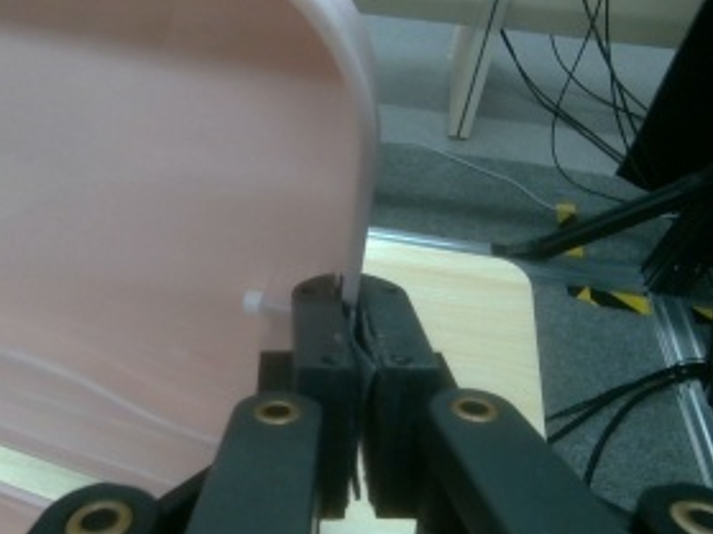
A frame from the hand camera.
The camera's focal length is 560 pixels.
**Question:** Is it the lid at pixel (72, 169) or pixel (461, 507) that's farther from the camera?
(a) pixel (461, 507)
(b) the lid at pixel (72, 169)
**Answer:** (b) the lid at pixel (72, 169)

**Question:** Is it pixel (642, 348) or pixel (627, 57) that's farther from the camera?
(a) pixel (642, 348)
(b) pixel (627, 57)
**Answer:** (b) pixel (627, 57)

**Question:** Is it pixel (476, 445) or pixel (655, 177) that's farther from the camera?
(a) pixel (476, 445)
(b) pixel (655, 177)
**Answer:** (b) pixel (655, 177)

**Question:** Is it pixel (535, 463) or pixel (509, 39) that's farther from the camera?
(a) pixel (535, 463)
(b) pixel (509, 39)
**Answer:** (b) pixel (509, 39)

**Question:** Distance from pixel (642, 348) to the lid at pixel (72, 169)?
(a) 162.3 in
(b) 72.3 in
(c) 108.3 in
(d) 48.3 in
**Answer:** (d) 48.3 in

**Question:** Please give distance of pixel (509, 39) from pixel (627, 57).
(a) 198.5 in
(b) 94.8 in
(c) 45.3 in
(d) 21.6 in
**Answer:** (d) 21.6 in

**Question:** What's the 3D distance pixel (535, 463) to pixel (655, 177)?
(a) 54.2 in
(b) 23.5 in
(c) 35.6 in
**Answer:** (a) 54.2 in

